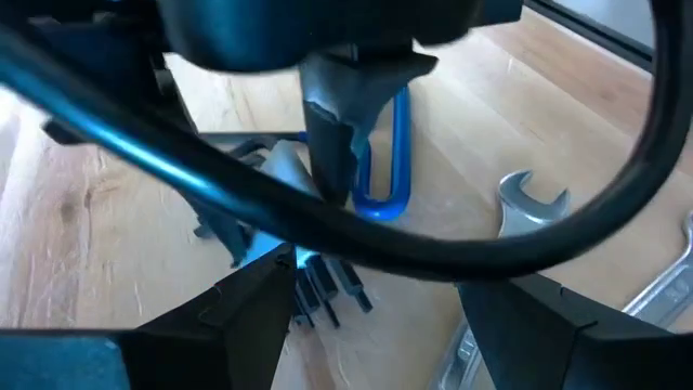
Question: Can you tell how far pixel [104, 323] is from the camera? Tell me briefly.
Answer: Roughly 138 mm.

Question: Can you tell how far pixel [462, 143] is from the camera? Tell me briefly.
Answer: Roughly 181 mm.

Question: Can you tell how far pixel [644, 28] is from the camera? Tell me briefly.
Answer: Roughly 221 mm.

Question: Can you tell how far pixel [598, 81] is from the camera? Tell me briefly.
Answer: Roughly 202 mm.

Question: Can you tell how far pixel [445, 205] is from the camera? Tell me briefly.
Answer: Roughly 159 mm.

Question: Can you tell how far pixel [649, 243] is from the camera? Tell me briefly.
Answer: Roughly 138 mm.

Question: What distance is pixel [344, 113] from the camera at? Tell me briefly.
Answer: About 119 mm.

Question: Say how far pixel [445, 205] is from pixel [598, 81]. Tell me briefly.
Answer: Close to 131 mm.

